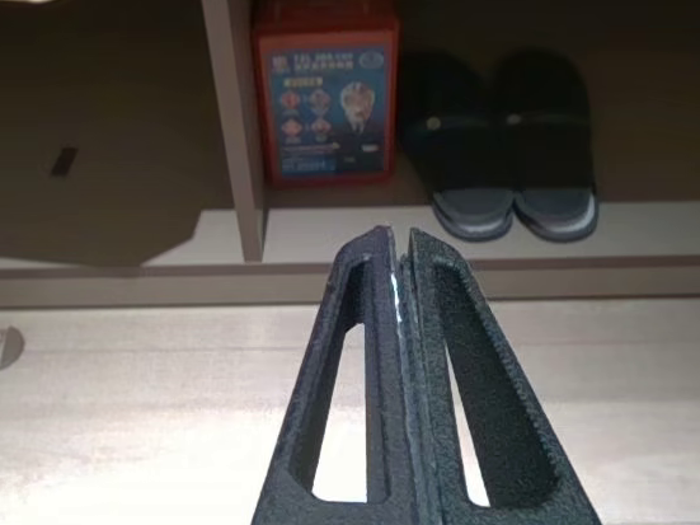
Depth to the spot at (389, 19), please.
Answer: The spot at (389, 19) is at a depth of 77.4 cm.
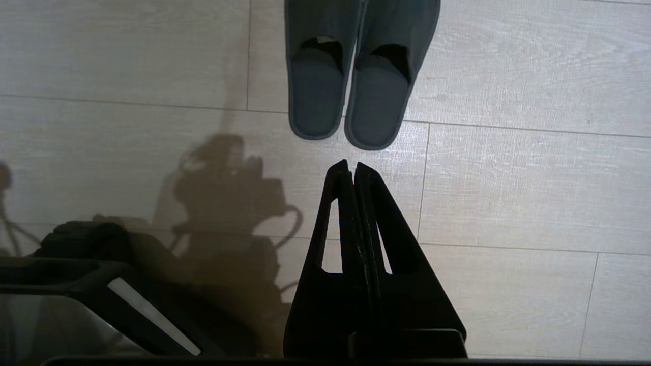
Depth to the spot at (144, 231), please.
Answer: The spot at (144, 231) is at a depth of 52.2 cm.
